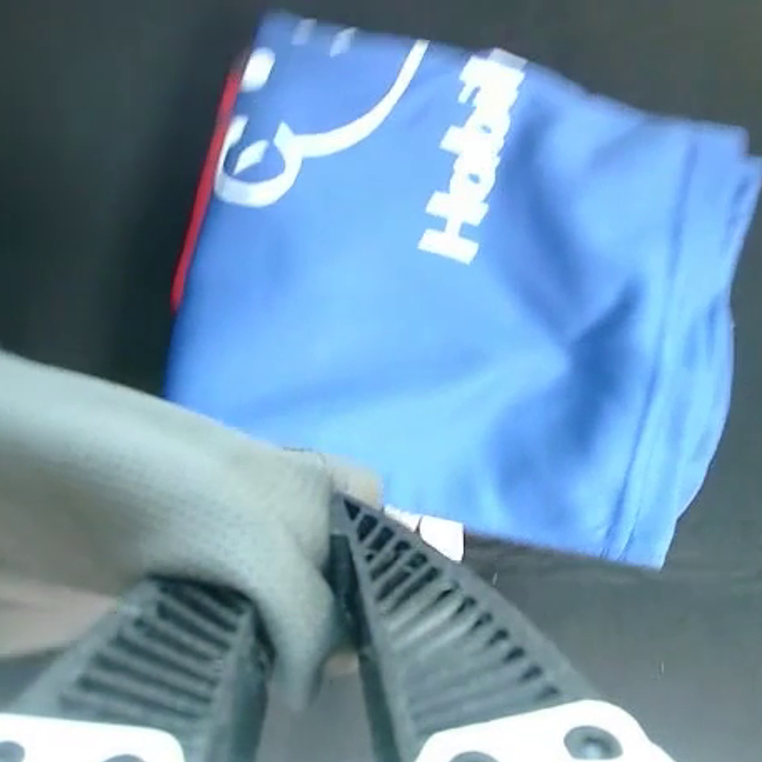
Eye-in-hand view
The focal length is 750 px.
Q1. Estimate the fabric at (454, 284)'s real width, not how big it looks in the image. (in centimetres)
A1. Approx. 18.2 centimetres.

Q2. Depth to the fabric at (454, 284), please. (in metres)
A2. Approx. 0.248 metres.

